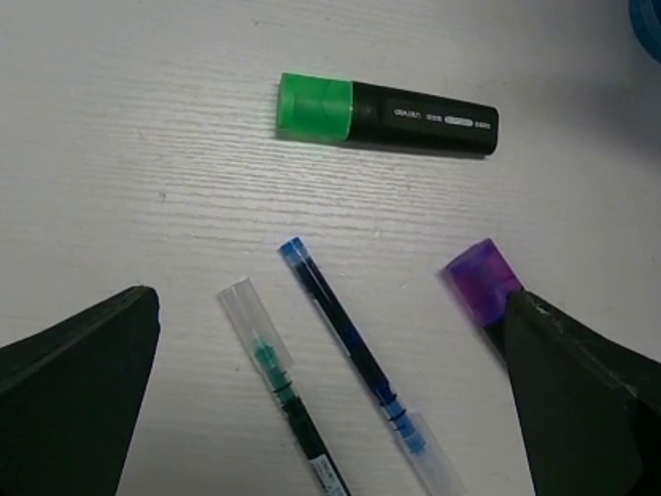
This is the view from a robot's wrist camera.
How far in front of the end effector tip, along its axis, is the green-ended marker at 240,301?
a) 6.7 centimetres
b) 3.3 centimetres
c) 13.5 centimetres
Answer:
a
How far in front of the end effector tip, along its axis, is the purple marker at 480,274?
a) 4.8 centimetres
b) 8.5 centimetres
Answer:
b
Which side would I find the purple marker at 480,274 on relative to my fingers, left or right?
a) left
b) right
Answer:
b
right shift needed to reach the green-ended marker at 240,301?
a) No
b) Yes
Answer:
a
